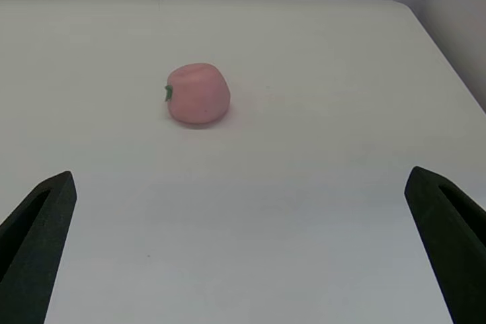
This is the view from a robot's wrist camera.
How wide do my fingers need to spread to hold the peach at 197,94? Roughly 6.1 cm.
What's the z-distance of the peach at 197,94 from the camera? Roughly 39.8 cm.
